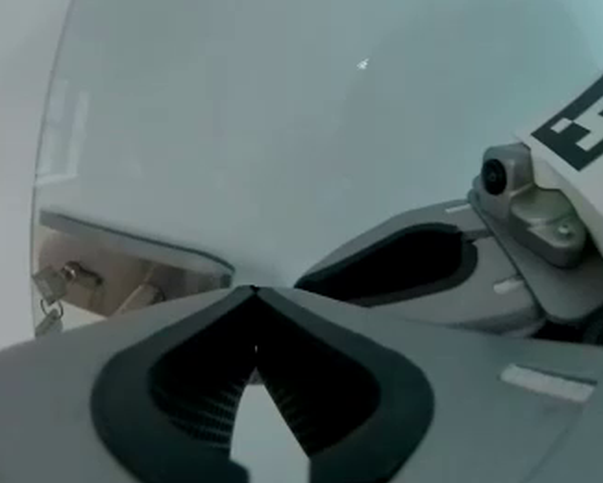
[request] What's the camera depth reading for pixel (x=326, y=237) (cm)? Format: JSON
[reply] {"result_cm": 18.5}
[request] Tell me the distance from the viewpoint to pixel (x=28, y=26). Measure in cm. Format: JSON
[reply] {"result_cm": 11.0}
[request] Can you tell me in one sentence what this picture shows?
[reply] A close-up wrist-camera view shows grey gripper fingers with black openings in front of a pale, smooth surface, with another similar gripper, a small camera and a metal piece with keys nearby.
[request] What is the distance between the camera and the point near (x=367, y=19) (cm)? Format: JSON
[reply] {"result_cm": 14.2}
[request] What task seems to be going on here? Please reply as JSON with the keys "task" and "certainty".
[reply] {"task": "two grippers working near a metal piece with keys hanging from it, exact goal unclear", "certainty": "low"}
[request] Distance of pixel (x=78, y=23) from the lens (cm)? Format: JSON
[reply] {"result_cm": 12.1}
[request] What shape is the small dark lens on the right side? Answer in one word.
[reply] Round
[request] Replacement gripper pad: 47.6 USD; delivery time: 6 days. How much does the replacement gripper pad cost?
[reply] 47.6 USD
